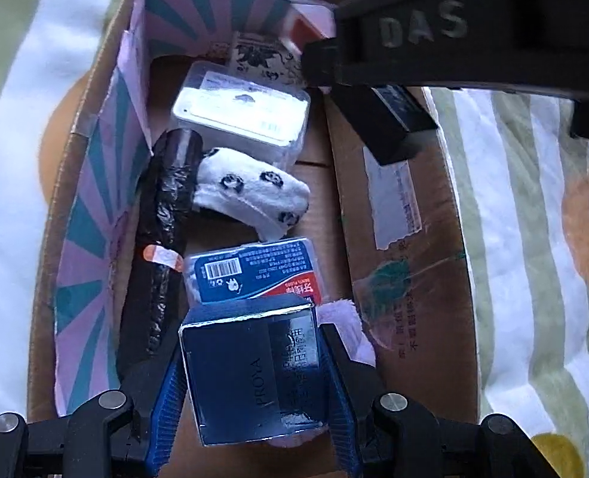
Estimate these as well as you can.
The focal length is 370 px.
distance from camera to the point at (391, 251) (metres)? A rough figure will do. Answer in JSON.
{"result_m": 0.20}
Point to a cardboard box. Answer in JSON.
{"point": [403, 244]}
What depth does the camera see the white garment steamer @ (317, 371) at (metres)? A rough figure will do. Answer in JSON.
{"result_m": null}
